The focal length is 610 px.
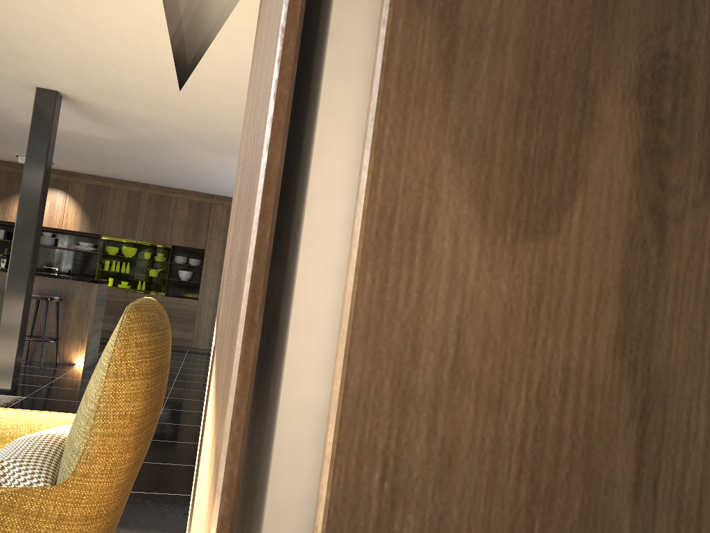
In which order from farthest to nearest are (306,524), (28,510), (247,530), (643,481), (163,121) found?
(163,121)
(28,510)
(247,530)
(643,481)
(306,524)

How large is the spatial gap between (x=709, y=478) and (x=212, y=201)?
10542 mm

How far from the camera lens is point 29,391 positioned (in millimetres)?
5499

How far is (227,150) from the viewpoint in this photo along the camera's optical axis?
6990 mm

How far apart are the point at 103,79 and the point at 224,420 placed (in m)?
5.26

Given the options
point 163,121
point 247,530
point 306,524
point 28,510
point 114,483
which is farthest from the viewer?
point 163,121

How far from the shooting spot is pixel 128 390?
1.44 metres

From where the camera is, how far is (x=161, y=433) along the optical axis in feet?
15.2

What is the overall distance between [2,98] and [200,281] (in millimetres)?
5579

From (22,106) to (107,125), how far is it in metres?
0.81

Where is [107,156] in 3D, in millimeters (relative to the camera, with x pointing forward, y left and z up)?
(8324, 3356, 1602)

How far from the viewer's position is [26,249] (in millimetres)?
5404

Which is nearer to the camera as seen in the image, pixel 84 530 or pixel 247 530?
pixel 247 530

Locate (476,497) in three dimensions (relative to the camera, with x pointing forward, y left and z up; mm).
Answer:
(396, -78, -143)

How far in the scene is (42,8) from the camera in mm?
3753

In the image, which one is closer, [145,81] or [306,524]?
[306,524]

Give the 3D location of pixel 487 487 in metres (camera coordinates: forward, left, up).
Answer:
(0.40, -0.09, -0.14)

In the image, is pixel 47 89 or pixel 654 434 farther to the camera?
pixel 47 89

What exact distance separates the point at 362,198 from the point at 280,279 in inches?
5.4

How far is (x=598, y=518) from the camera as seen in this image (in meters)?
0.42

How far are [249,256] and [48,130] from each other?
19.3ft

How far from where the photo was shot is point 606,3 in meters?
0.42

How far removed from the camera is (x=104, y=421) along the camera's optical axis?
1.41 m
